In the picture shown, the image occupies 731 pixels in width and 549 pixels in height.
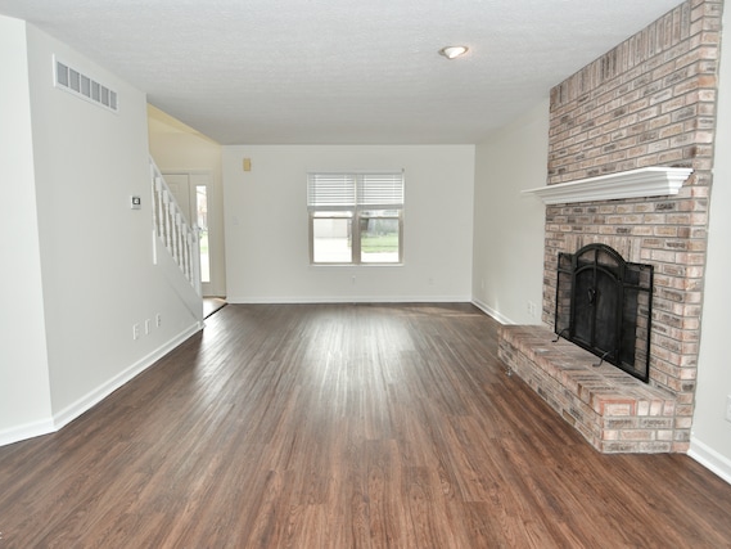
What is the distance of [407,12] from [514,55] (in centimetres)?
108

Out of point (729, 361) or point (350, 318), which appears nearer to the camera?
point (729, 361)

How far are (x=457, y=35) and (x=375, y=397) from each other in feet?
8.26

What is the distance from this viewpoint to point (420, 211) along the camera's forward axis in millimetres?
7358

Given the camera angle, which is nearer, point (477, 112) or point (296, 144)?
point (477, 112)

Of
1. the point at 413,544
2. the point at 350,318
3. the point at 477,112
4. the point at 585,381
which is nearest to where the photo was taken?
the point at 413,544

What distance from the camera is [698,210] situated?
247cm

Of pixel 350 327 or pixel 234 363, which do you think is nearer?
pixel 234 363

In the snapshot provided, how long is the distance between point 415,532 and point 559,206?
3.14 metres

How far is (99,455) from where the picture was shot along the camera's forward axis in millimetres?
2541

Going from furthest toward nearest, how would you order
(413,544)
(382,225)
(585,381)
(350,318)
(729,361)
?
(382,225) → (350,318) → (585,381) → (729,361) → (413,544)

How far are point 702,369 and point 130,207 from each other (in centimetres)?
419

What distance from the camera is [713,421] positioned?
2.43m

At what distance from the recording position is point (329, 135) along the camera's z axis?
6.36m

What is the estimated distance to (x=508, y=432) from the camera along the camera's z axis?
284 cm

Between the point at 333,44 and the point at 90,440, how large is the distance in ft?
9.53

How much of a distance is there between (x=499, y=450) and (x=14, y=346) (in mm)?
2901

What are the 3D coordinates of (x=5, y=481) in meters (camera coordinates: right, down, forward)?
(-1.81, 1.04, 2.28)

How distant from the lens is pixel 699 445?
2.51 m

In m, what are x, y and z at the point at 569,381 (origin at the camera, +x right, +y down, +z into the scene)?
(1.28, 0.67, 2.91)

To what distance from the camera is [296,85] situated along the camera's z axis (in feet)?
12.8

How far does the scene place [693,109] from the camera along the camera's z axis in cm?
249

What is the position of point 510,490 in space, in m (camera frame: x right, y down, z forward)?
(0.70, 1.04, 2.23)
